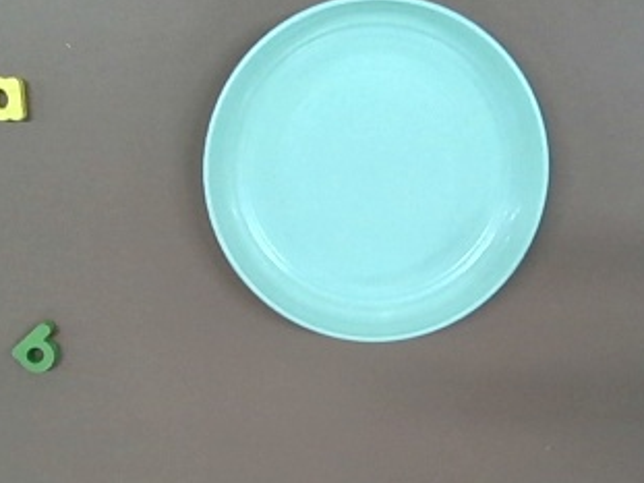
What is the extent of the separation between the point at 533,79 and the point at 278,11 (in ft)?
0.500

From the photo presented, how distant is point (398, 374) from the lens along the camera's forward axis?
51.7 cm

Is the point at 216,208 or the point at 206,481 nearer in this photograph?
the point at 216,208

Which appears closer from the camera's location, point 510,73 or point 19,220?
point 510,73

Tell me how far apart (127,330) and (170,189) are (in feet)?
0.317

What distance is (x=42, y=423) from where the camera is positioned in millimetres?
533

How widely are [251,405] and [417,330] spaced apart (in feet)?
0.406

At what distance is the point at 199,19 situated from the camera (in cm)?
47.4

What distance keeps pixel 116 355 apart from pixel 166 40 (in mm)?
199

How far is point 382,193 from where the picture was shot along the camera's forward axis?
0.488 meters

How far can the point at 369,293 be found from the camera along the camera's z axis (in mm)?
499

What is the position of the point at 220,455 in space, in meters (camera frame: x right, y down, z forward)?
(-0.069, 0.145, 0.534)

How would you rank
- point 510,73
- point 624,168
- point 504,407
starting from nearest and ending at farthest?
point 510,73 < point 624,168 < point 504,407

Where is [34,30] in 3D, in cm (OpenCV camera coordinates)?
(-16.5, -12.0, 47.7)

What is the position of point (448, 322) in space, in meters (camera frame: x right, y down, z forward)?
(0.077, 0.050, 0.483)

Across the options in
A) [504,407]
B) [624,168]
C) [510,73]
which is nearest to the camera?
[510,73]

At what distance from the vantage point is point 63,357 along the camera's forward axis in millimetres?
521

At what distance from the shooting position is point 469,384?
1.694 ft

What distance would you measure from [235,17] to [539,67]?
178 millimetres

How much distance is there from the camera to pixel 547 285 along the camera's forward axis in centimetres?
50.1

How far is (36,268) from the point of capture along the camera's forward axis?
20.03 inches

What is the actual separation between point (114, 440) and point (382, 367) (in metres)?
0.187

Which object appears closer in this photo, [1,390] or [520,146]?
[520,146]
